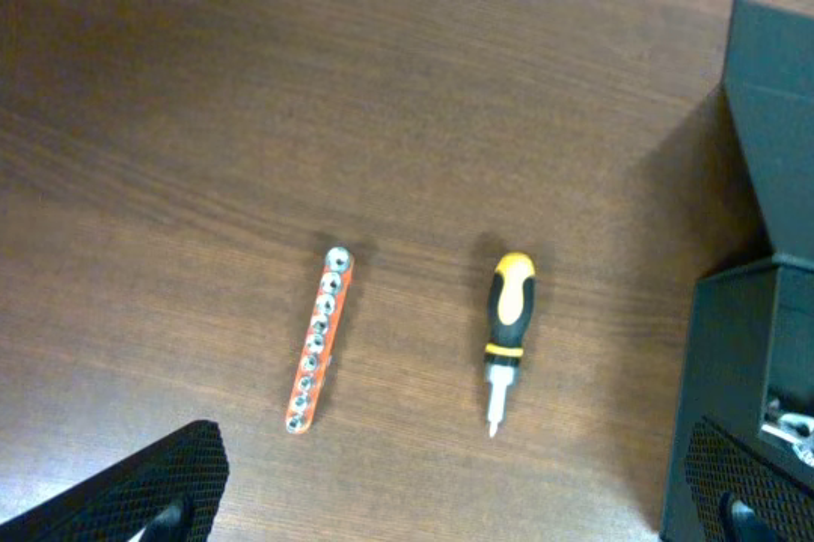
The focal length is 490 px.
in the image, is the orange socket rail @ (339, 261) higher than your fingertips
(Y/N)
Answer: Y.
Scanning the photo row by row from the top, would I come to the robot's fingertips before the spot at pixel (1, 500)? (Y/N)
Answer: Y.
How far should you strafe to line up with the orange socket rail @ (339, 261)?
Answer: For the orange socket rail: 7.8 cm left.
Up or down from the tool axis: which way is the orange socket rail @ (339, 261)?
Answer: Go down.
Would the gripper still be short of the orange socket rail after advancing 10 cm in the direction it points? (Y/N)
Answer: Y.
